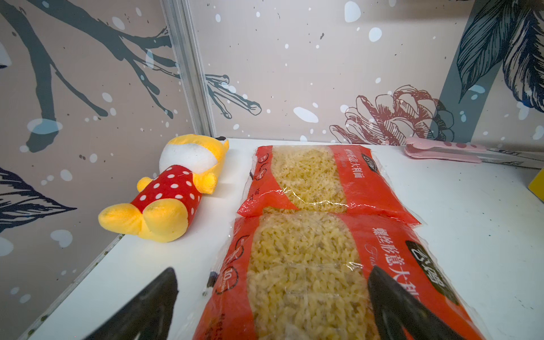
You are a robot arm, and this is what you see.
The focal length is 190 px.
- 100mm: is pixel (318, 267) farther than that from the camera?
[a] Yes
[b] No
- a
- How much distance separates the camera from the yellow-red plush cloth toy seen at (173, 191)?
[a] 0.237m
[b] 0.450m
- a
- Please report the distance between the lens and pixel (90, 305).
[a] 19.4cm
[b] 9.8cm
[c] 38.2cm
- a
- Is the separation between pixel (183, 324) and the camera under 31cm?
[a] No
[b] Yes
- b
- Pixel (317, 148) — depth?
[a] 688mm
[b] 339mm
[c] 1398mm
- b
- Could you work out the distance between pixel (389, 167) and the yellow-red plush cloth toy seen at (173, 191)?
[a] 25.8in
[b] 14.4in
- b
